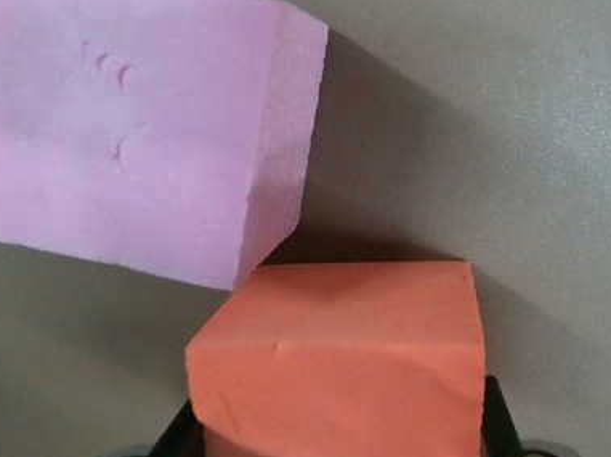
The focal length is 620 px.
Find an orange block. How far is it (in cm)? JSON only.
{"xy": [334, 374], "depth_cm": 12.7}
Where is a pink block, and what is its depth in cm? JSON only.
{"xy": [135, 113], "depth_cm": 12.1}
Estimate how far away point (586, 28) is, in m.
0.17
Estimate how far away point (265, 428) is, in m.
0.13
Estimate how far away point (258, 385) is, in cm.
12.9
